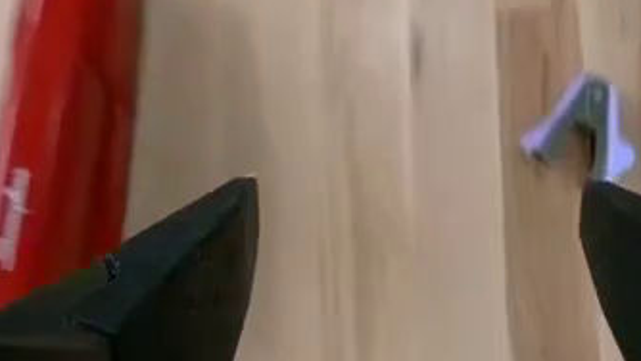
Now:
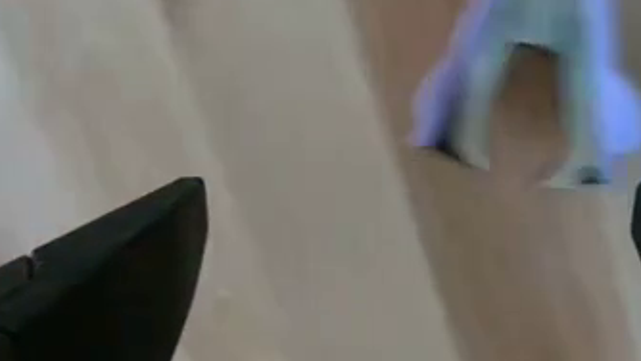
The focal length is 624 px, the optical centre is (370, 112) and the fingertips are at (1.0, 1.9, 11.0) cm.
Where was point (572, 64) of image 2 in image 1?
[601, 134]
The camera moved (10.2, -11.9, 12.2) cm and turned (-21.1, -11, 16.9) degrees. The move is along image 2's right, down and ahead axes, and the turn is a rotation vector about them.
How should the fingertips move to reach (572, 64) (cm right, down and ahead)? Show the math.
In image 1: (601, 134)
Lens distortion: small
With the camera's turn undone = (601, 134) rotated by (21.1, 11, -16.9) degrees = (734, -216)
Parallax in y = -216 - 64 = -280 px
Pixels from centre = -216 - 112 = -328 px
Depth = (focal length × move down - pixels from centre × move ahead) / parallax = (624 × (-11.9) - (-328) × 12.2) / (-280) = (-7425.6 - (-4001.6)) / (-280) = -3424 / (-280) = 12.2 cm
Right of the camera = (x - centre x) × depth / focal length = (572 - 370) × 12.2 / 624 = 3.9 cm
Down from the camera = (y - centre y) × depth / focal length = (64 - 112) × 12.2 / 624 = -0.9 cm
From the fingertips = (right, down, depth) - fingertips = (3.9, -0.9, 12.2) - (1.0, 1.9, 11.0) = (2.9, -2.8, 1.2) cm
Would closing now pinch that exact spot? no
